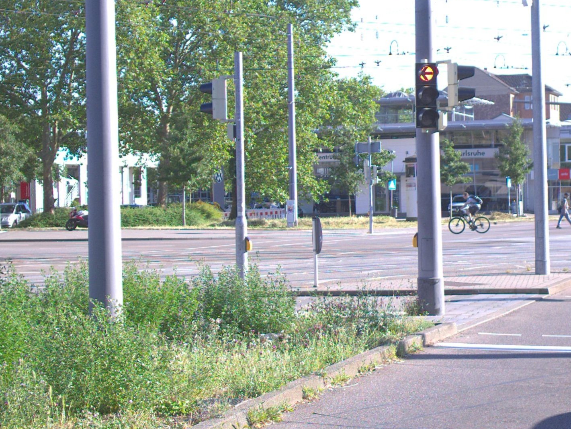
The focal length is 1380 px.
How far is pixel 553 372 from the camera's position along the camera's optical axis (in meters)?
11.8

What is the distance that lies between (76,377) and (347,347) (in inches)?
128

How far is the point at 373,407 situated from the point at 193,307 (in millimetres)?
4286

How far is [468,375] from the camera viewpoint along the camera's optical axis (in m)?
11.6

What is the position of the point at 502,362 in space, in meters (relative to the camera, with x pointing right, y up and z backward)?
(2.01, -1.36, -12.70)

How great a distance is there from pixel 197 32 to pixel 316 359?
67.8 meters

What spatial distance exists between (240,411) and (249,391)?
98cm

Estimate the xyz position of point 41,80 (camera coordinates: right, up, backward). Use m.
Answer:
(-12.84, 6.97, -72.71)

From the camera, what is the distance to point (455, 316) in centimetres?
1712

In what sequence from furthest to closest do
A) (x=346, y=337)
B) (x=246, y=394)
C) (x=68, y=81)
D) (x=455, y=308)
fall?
(x=68, y=81) → (x=455, y=308) → (x=346, y=337) → (x=246, y=394)

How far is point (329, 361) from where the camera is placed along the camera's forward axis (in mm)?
10995

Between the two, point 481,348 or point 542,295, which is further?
point 542,295

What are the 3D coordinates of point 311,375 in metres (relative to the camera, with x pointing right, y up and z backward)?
(0.20, -1.21, -10.45)

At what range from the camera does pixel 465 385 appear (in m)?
10.8

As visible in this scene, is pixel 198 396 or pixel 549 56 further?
pixel 549 56

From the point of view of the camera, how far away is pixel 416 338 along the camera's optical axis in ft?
44.4

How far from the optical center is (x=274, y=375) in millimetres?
10150

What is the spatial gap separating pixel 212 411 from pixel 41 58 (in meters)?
65.9

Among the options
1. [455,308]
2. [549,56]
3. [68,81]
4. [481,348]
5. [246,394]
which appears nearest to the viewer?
[246,394]

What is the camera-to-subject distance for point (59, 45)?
2878 inches

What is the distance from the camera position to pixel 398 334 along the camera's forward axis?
13631 millimetres

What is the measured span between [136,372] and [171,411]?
342mm

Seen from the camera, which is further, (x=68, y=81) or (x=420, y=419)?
(x=68, y=81)
